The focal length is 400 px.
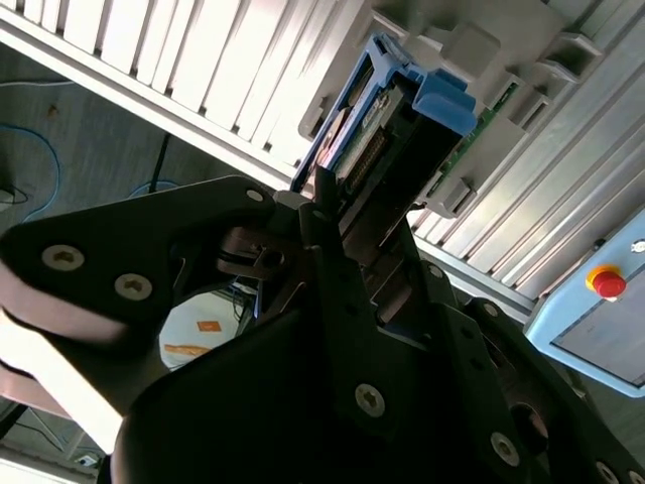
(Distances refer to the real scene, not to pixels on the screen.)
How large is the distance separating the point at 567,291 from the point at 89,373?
515 mm

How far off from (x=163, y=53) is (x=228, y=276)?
38.3cm

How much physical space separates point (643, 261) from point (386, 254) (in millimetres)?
444

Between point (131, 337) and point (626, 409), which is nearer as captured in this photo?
point (131, 337)

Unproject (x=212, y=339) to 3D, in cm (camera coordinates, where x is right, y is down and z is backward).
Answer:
(-42.8, 39.3, -156.7)

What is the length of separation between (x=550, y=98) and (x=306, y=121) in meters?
0.240

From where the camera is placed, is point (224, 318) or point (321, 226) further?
point (224, 318)

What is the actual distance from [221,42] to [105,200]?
4.197 feet

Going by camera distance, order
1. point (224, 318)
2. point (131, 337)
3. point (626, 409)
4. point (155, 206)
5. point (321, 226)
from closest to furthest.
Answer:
point (131, 337) → point (155, 206) → point (321, 226) → point (224, 318) → point (626, 409)

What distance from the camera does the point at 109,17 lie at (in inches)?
15.45

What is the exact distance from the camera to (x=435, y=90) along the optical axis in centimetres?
11.3

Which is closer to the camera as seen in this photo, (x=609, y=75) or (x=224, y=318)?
(x=609, y=75)

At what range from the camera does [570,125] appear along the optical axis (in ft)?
1.322

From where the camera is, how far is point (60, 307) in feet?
0.211

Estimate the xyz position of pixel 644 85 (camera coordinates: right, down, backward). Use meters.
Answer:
(0.310, -0.148, -0.379)

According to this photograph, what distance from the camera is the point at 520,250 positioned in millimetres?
482

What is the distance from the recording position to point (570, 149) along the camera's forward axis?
1.363ft

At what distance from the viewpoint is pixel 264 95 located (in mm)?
419

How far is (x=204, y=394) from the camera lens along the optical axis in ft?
0.204

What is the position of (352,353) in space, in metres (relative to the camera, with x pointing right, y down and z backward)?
(0.006, 0.021, -0.075)

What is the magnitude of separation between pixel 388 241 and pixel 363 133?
4.2cm

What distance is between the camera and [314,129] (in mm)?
424

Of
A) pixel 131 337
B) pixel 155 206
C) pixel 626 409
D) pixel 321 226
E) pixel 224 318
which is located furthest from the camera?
pixel 626 409
